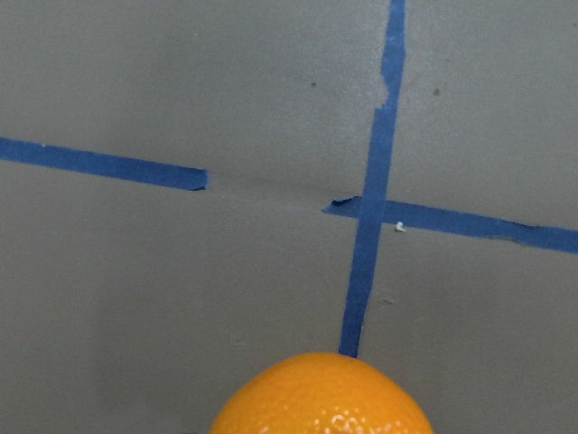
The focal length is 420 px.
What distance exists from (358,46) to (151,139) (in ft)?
0.336

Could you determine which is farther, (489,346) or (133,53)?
(133,53)

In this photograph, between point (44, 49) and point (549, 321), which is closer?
point (549, 321)

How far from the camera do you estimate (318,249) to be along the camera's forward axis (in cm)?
17.6

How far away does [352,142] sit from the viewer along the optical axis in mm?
183

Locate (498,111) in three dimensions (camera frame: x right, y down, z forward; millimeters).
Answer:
(92, -46, 184)

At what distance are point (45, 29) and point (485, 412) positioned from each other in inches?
9.99

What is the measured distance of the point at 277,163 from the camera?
182 mm

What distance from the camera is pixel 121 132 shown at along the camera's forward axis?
185mm

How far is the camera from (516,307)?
17.1 cm

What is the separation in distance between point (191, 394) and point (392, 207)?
11.3 cm

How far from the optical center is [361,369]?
13.8 cm

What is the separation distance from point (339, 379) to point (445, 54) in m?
0.147

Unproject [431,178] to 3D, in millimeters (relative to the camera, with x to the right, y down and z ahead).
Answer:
(61, -16, 180)

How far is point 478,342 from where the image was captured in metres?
0.170

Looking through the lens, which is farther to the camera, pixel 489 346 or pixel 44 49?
pixel 44 49

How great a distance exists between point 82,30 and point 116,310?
0.129m

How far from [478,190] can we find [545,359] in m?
0.073

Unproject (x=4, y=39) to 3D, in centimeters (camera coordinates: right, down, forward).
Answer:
(-13.2, -8.2, 19.2)

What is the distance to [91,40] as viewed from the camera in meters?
0.192

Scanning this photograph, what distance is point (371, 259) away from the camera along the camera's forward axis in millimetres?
175
